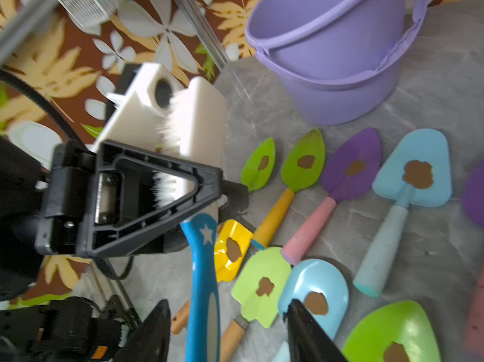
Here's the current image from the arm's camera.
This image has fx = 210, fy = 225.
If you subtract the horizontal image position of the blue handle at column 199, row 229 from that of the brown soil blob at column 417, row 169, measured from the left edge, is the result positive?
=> Yes
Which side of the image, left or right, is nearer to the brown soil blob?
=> Right
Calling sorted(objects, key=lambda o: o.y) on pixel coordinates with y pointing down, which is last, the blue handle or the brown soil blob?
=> The blue handle
